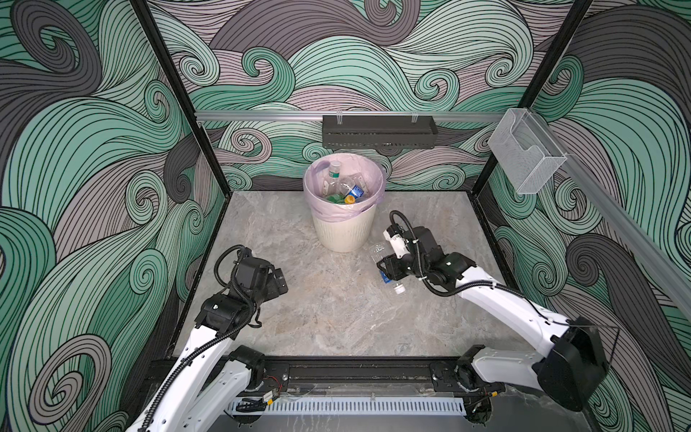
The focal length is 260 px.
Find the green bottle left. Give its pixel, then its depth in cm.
(337, 198), 92.1 cm
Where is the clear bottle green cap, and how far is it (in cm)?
(333, 187), 97.1 cm
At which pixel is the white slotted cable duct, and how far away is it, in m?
(441, 406), 0.710 m
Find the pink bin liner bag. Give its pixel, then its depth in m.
(317, 170), 0.941 m
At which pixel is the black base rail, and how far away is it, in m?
(282, 377), 0.743 m
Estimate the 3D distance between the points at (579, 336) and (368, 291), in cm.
58.1
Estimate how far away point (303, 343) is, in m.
0.814
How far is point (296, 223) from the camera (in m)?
1.121
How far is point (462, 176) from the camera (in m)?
1.224
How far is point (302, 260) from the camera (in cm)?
100.6
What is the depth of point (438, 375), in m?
0.745
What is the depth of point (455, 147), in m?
1.103
